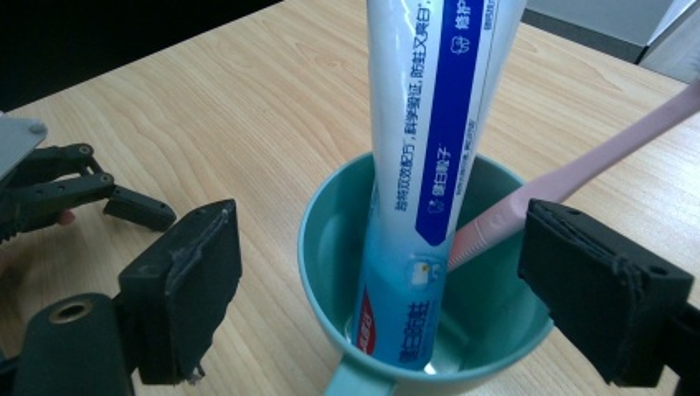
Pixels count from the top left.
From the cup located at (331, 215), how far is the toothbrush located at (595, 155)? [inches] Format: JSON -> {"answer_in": 3.6}
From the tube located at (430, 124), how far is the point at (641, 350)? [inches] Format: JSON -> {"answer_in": 2.8}
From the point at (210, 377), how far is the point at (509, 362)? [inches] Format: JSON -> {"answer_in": 6.3}
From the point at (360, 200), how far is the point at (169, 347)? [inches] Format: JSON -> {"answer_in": 4.0}
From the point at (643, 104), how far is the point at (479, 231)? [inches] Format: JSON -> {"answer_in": 10.6}
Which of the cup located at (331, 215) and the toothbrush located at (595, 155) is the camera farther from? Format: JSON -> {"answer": "cup"}
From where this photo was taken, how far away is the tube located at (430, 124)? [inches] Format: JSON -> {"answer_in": 4.2}
